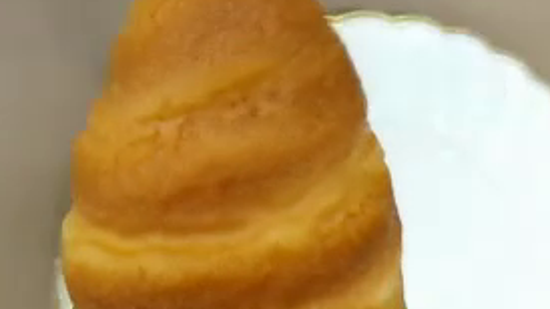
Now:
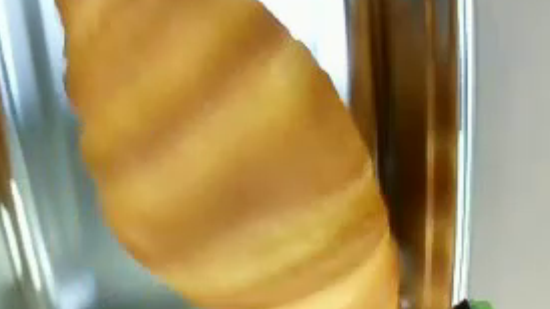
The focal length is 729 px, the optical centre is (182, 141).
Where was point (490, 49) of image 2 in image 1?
out of view
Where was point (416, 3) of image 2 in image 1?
out of view
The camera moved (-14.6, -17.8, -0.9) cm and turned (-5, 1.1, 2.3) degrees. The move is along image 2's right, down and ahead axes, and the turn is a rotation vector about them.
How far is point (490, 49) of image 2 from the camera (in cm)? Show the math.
Same point in image 1: out of view, so can't triangulate
Depth by eye ≈ 20.7 cm
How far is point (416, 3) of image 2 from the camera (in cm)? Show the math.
Same point in image 1: out of view, so can't triangulate
Depth by eye ≈ 16.6 cm
